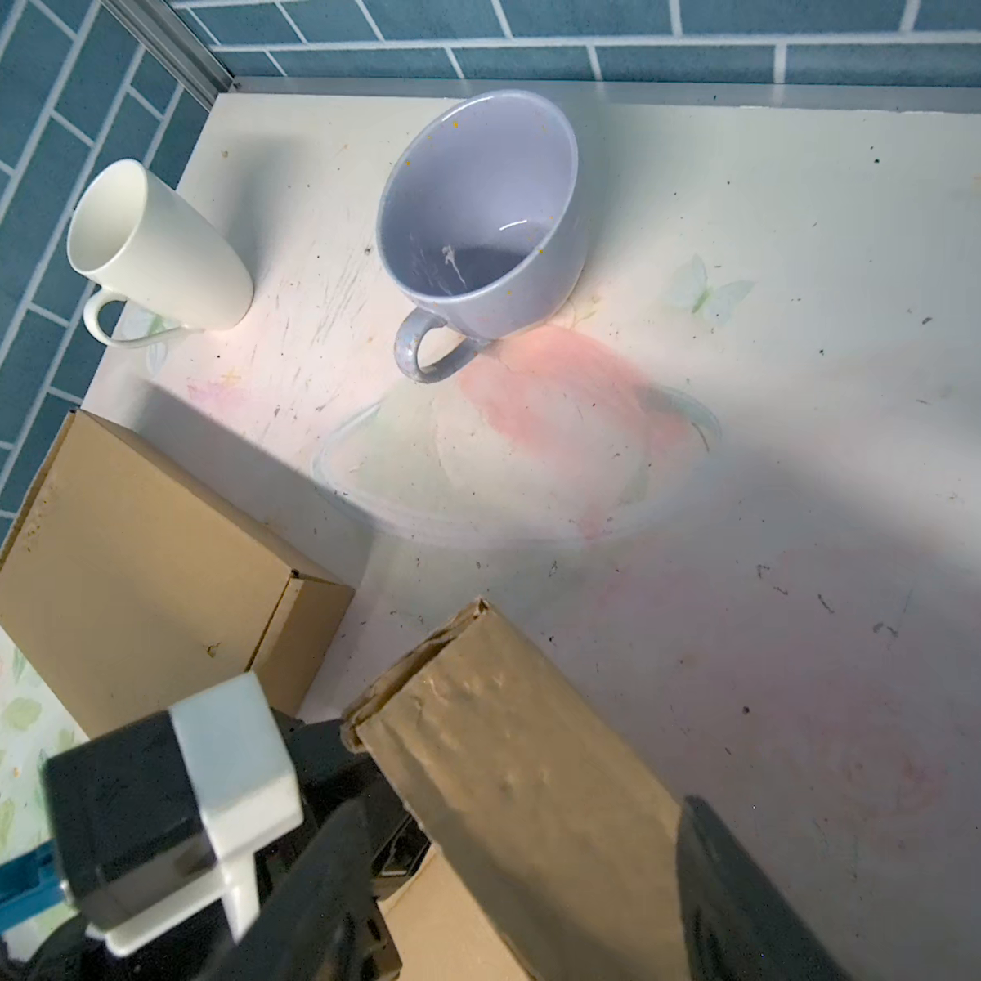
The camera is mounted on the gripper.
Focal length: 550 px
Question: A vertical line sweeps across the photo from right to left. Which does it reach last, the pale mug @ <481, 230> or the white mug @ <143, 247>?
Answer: the white mug

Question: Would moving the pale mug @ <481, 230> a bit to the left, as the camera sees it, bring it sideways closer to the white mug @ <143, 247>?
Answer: yes

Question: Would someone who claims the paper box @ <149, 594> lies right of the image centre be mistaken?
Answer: yes

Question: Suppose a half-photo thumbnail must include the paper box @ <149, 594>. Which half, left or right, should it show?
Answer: left

